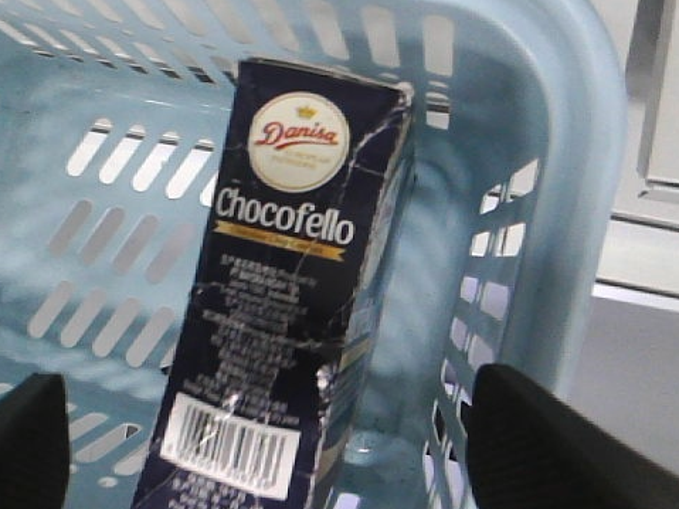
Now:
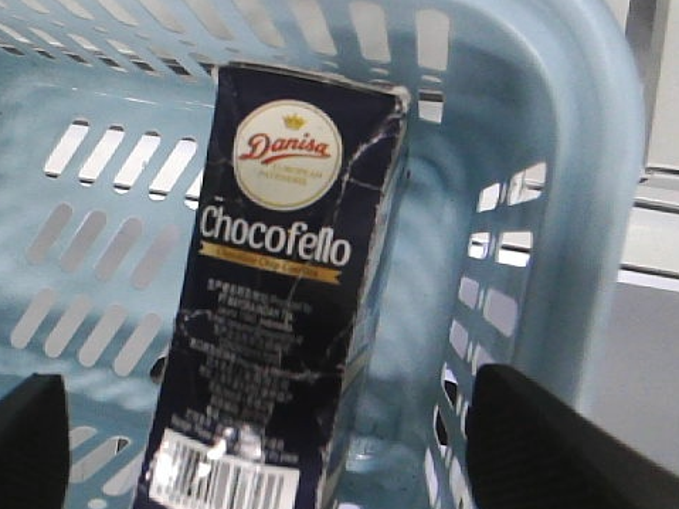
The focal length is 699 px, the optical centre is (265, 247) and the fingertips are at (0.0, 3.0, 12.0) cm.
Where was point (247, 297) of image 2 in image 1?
[257, 270]
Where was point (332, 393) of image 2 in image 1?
[332, 362]
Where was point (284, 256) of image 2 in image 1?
[293, 234]
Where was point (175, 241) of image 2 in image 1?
[188, 238]
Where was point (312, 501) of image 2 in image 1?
[311, 462]
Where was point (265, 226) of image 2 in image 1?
[276, 206]
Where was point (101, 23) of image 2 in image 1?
[128, 26]
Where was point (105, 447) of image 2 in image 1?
[116, 432]
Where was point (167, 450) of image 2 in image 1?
[179, 411]
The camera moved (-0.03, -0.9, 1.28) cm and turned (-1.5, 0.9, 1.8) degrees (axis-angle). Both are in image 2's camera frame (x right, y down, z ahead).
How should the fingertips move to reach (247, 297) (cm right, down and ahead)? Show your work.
Same point in image 1: (257, 270)
Lens distortion: small
Corrected for the turn = (257, 270) rotated by (1.5, -0.9, -1.8) degrees = (246, 252)
Shift in y = 252 - 297 = -45 px
Pixels from centre = 252 - 247 = 5 px
Depth = (focal length * move down - pixels from centre * move ahead) / shift = (699 * (-0.9) - 5 * 1.28) / (-45) = (-629.1 - 6.4) / (-45) = -635.5 / (-45) = 14.1 cm
Right of the camera = (x - centre x) * depth / focal length = (247 - 265) * 14.1 / 699 = -0.4 cm
Down from the camera = (y - centre y) * depth / focal length = (297 - 247) * 14.1 / 699 = 1.0 cm
From the fingertips = (right, down, depth) - fingertips = (-0.4, 1.0, 14.1) - (0.0, 3.0, 12.0) = (-0.4, -2.0, 2.1) cm
If I closed now, would that point be between the fingertips? no
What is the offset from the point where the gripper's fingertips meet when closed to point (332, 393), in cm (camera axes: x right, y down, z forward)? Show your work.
Same point in image 1: (332, 362)
Lens distortion: small
Corrected for the turn = (332, 362) rotated by (1.5, -0.9, -1.8) degrees = (324, 341)
Shift in y = 341 - 393 = -52 px
Pixels from centre = 341 - 247 = 94 px
Depth = (focal length * move down - pixels from centre * move ahead) / shift = (699 * (-0.9) - 94 * 1.28) / (-52) = (-629.1 - 120.32) / (-52) = -749.42 / (-52) = 14.4 cm
Right of the camera = (x - centre x) * depth / focal length = (332 - 265) * 14.4 / 699 = 1.4 cm
Down from the camera = (y - centre y) * depth / focal length = (393 - 247) * 14.4 / 699 = 3.0 cm
From the fingertips = (right, down, depth) - fingertips = (1.4, 3.0, 14.4) - (0.0, 3.0, 12.0) = (1.4, 0.0, 2.4) cm
If I closed now, would that point be between the fingertips? no
